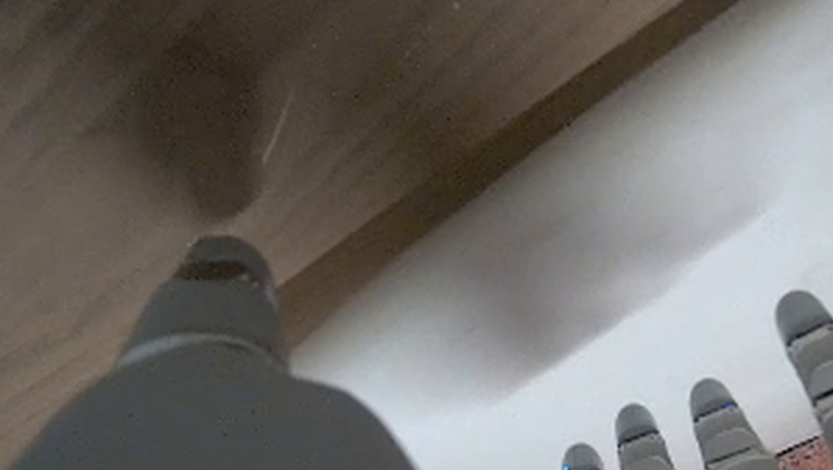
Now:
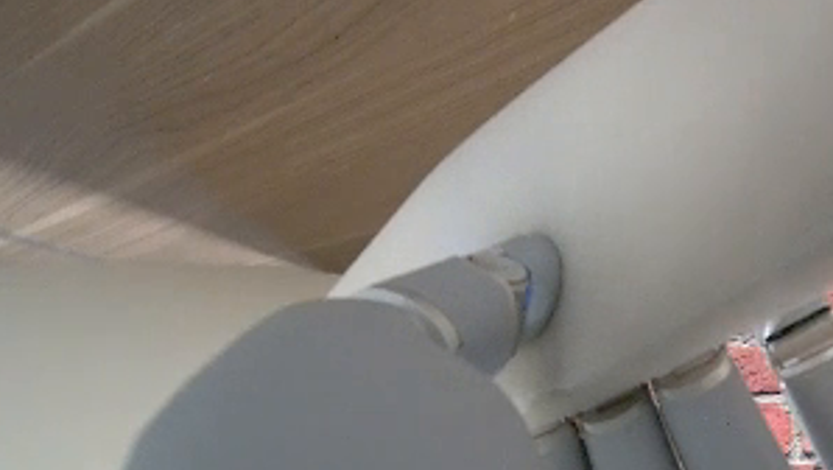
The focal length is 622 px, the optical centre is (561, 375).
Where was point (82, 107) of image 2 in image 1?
out of view
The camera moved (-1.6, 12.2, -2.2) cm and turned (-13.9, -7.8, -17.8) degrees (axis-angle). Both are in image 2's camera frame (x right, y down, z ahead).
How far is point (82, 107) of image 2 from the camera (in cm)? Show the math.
Same point in image 1: out of view, so can't triangulate
Estimated depth: about 41.6 cm
